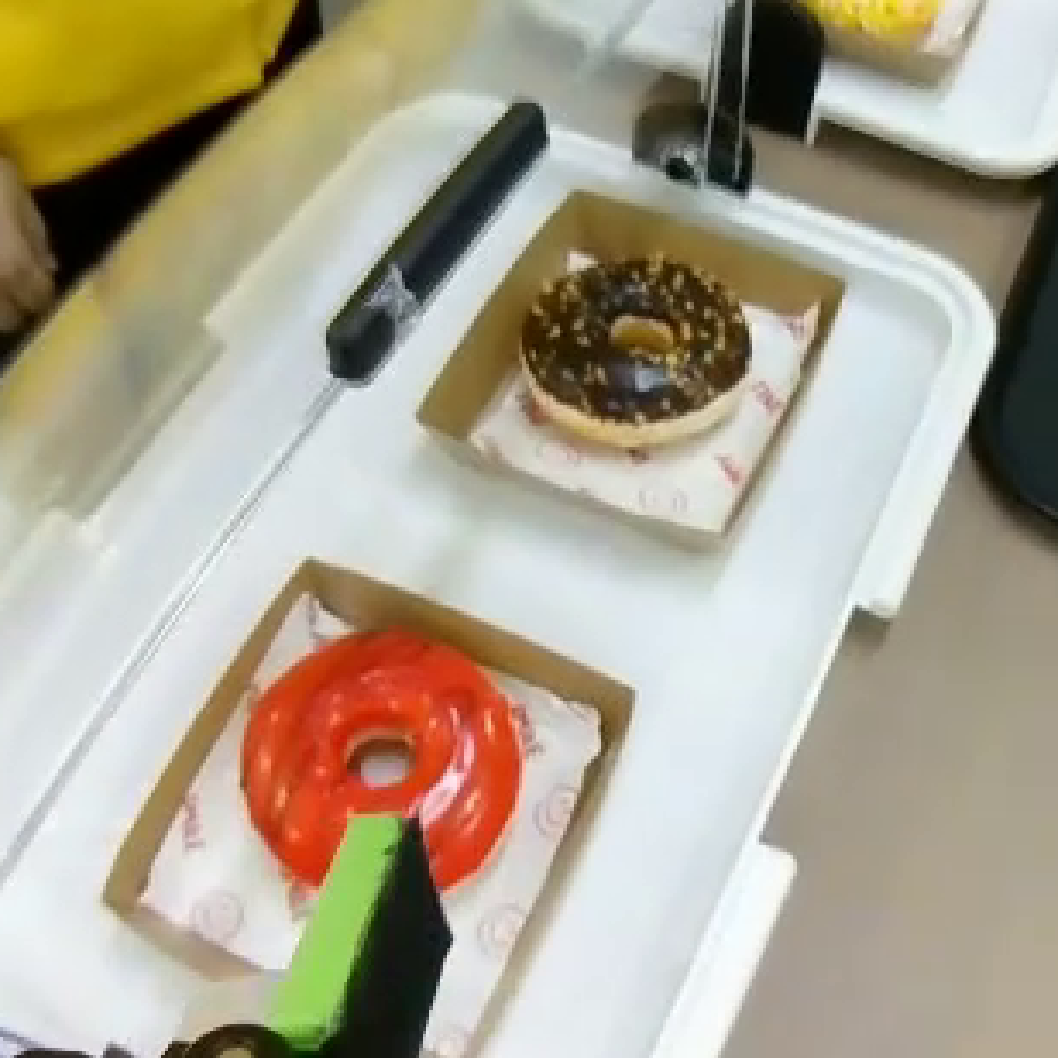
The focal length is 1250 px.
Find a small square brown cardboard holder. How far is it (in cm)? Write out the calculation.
Location: (602, 228)
Endpoints: (487, 302), (793, 425)
Size in pixels = √((793 − 487)² + (425 − 302)²) = 330 px
True size ≈ 13.5 cm
Depth = focal length × true size ÷ size in pixels = 1250 × 13.5 ÷ 330 = 51.1 cm
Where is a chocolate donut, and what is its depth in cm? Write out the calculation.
Location: (633, 345)
Endpoints: (527, 367), (749, 339)
Size in pixels = √((749 − 527)² + (367 − 339)²) = 224 px
True size ≈ 9.0 cm
Depth = focal length × true size ÷ size in pixels = 1250 × 9.0 ÷ 224 = 50.2 cm
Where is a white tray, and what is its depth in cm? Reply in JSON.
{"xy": [1001, 115], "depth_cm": 63.4}
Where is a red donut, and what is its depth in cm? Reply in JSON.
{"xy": [358, 692], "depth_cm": 39.3}
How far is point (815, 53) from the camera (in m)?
0.584
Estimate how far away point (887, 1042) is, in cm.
37.5
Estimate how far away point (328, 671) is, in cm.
40.0
